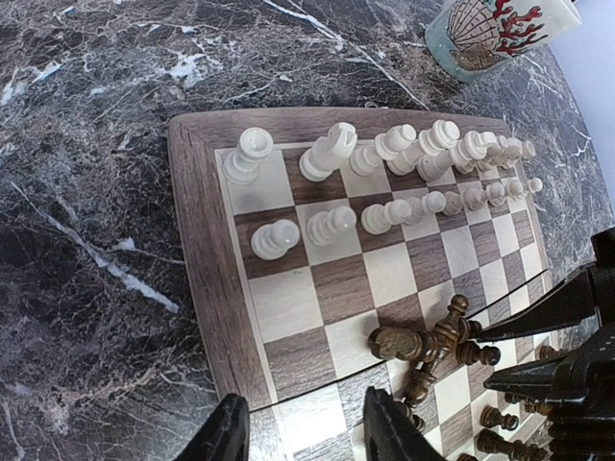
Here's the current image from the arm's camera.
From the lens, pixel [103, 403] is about 12.9 cm away.
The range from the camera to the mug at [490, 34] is 21.2 cm.
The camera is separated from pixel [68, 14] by 15.2 cm.
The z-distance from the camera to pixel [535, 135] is 33.1 cm.
